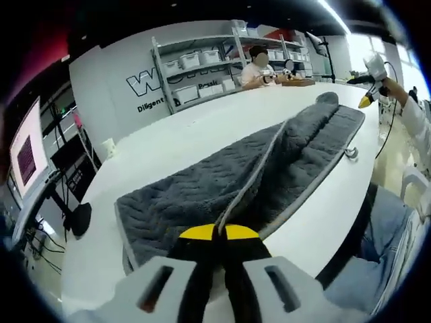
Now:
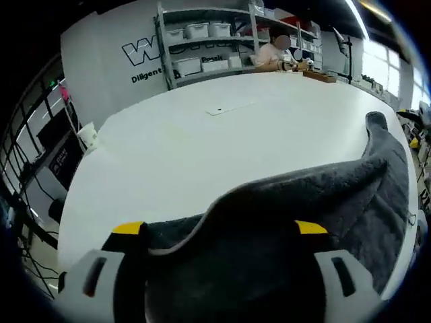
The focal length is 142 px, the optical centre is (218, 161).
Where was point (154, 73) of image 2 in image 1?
[157, 103]
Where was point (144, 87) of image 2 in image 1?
[149, 116]
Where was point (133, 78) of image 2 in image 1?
[139, 108]
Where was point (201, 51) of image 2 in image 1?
[196, 78]
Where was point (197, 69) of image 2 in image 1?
[195, 96]
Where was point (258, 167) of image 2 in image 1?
[200, 141]
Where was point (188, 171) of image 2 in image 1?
[166, 149]
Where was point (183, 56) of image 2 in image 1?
[181, 84]
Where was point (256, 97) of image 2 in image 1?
[223, 110]
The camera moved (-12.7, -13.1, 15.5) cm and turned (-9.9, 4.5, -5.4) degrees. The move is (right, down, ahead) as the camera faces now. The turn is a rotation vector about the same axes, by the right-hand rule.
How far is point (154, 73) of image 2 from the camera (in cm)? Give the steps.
In image 1: (157, 103)
Lens distortion: too large to triangulate
Depth ~ 190.1 cm
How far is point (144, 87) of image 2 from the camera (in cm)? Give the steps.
In image 1: (149, 116)
Lens distortion: too large to triangulate
Depth ~ 194.9 cm
